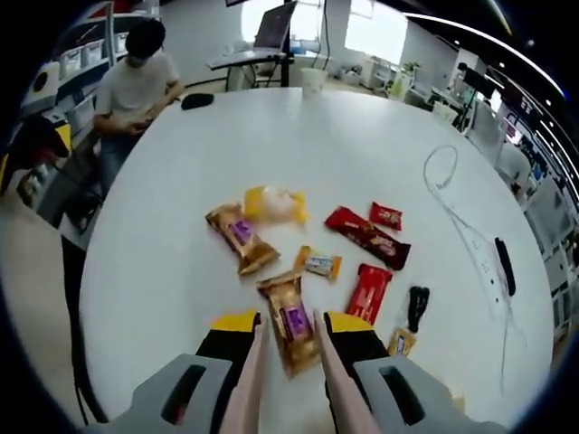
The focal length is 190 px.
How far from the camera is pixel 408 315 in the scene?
151mm

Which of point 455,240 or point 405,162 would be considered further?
point 405,162

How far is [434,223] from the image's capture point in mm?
221

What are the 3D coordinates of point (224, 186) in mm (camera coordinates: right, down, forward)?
(-87, -48, 232)

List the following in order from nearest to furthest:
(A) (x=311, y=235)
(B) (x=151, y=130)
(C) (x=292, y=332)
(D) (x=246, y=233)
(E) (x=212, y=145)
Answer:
(C) (x=292, y=332)
(D) (x=246, y=233)
(A) (x=311, y=235)
(E) (x=212, y=145)
(B) (x=151, y=130)

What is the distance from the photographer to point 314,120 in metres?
0.356

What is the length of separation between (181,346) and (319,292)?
0.457 feet

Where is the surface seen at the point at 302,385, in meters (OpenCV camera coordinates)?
(0.008, 0.133, 0.116)

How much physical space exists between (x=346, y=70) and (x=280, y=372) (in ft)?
16.863

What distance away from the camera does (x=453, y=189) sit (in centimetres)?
27.6

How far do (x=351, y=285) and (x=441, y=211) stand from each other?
20.9 cm

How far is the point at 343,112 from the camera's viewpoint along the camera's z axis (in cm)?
40.2

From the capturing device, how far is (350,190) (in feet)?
0.794

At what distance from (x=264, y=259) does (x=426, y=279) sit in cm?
18.1

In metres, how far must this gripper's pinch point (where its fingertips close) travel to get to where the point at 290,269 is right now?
0.050

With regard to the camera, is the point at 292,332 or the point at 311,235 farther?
the point at 311,235

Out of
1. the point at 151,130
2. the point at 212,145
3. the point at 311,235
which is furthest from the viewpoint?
the point at 151,130

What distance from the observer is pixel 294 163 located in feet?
0.872

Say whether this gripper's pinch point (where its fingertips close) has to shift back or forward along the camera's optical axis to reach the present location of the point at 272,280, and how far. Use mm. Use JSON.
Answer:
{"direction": "forward", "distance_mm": 33}

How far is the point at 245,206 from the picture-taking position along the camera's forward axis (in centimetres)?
19.7

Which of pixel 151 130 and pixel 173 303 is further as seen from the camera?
pixel 151 130

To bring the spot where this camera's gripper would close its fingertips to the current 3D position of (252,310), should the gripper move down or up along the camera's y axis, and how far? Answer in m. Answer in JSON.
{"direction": "down", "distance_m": 0.020}

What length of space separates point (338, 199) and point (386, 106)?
52.8cm

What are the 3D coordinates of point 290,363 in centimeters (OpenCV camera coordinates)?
(-0.1, 10.9, 12.1)

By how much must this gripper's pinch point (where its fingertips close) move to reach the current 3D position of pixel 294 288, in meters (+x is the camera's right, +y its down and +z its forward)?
(-0.010, -0.002, 0.024)

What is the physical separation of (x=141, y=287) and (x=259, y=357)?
0.559 ft

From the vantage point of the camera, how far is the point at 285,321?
0.134 m
